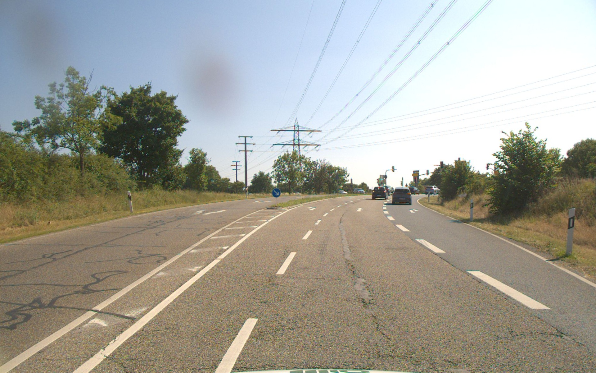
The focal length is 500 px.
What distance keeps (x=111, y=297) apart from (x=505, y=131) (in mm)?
25616

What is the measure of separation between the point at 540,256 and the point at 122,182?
27009mm

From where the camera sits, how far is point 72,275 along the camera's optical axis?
338 inches

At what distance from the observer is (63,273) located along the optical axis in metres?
8.63

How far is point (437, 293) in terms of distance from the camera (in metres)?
7.20

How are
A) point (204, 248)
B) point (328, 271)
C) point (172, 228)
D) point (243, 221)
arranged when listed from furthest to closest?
point (243, 221) → point (172, 228) → point (204, 248) → point (328, 271)

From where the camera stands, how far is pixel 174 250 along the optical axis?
11778 millimetres

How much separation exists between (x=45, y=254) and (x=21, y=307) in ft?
17.3

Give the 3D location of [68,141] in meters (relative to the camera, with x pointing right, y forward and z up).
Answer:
(-12.23, 26.10, 2.06)

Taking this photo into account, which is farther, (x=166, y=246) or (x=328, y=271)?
(x=166, y=246)

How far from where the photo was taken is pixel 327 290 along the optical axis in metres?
7.43

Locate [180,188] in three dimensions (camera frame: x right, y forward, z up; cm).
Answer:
(-1127, 4601, -44)

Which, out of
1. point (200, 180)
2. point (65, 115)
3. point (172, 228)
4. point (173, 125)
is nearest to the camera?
point (172, 228)

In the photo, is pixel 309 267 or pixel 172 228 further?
pixel 172 228

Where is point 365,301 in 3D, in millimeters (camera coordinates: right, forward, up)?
(846, 6727, -1511)

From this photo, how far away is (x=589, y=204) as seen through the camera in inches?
765

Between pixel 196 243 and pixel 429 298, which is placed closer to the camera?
pixel 429 298

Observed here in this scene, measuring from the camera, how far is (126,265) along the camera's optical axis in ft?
31.5

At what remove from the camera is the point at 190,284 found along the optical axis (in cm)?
789

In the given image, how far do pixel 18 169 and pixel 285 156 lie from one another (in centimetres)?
5959

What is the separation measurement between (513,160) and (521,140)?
3.58 feet

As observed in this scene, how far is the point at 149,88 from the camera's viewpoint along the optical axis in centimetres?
4053

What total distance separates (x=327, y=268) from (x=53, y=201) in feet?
61.2
